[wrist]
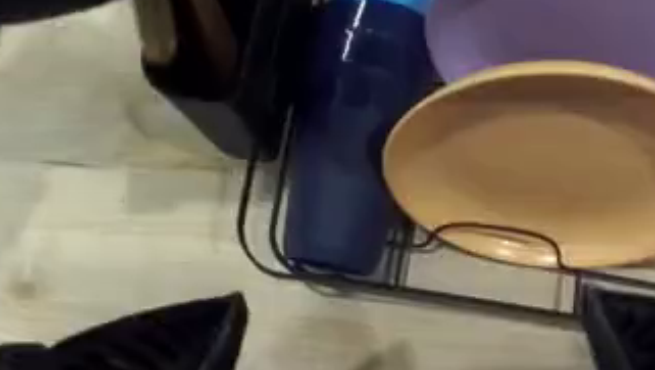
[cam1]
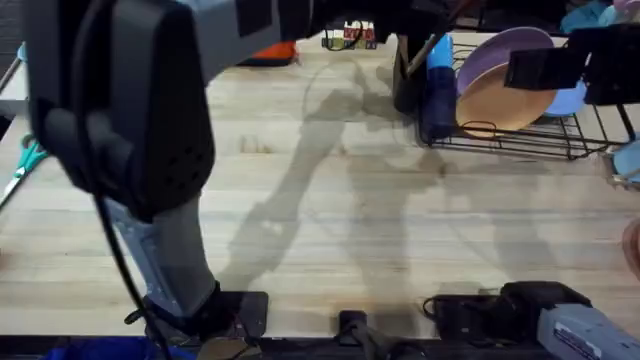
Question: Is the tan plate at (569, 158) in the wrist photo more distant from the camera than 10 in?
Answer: Yep

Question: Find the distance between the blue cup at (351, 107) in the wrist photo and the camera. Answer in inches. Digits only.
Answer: 16

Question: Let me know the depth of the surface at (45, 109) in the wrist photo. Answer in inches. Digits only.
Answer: 21

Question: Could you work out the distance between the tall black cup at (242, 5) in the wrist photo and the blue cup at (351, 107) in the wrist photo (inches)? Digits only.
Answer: 3

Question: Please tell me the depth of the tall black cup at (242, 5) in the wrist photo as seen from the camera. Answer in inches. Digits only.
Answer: 17

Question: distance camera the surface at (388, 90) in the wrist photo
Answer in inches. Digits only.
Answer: 16

